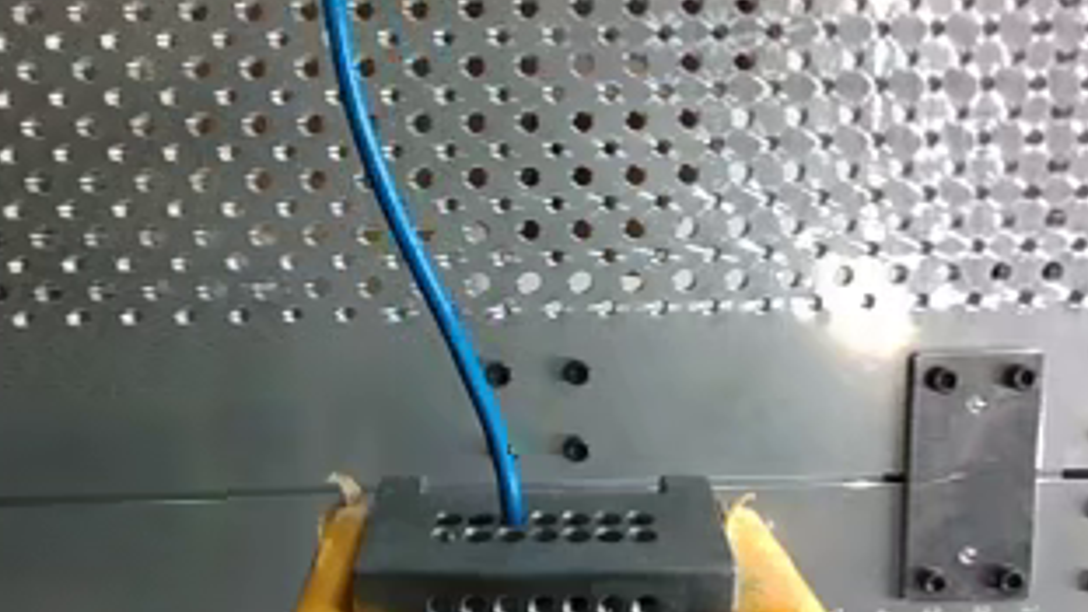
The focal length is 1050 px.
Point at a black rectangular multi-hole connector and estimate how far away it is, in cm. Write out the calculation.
Pixel: (610, 575)
Endpoints: (354, 568), (732, 563)
Size in pixels = √((732 - 354)² + (568 - 563)²) = 378 px
True size ≈ 4.0 cm
Depth = focal length × true size / size in pixels = 1050 × 4.0 / 378 = 11.1 cm
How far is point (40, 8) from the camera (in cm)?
38.0
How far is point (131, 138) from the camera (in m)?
0.388
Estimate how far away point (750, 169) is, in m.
0.397
